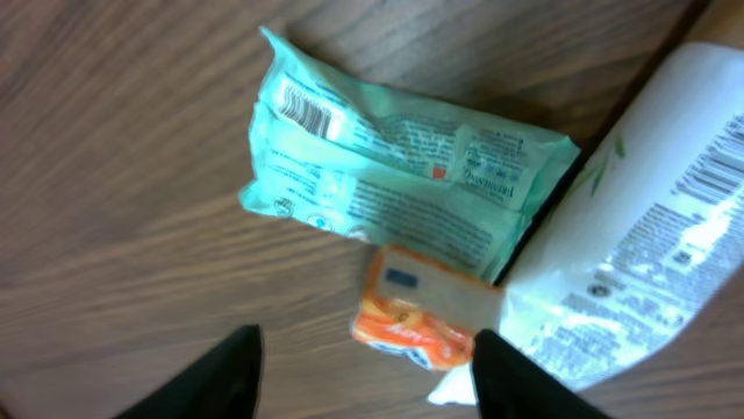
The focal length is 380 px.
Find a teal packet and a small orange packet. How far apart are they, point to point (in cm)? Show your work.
Teal packet: at (388, 167), depth ≈ 14.8 cm
Small orange packet: at (427, 306), depth ≈ 15.3 cm
Gap across the image ≈ 5.8 cm
Depth gap = 15.3 - 14.8 = 0.5 cm
Total distance = √(gap across the image² + depth gap²) = √(5.8² + 0.5²) = 5.8 cm
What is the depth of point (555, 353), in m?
0.165
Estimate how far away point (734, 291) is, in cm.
16.8
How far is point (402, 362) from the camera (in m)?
0.227
